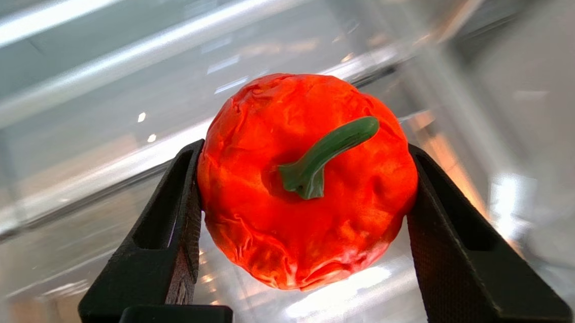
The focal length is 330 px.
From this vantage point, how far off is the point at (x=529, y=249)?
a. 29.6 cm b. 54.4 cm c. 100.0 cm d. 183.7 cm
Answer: a.
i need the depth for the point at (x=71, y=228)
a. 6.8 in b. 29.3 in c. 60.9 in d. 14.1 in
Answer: d.
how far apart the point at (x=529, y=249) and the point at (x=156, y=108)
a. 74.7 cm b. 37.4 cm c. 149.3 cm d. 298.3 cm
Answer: b.
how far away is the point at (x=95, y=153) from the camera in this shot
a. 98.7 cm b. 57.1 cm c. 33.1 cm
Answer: c.
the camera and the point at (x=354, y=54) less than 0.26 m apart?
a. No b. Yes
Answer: a.
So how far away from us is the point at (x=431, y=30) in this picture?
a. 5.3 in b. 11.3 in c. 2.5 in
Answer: b.
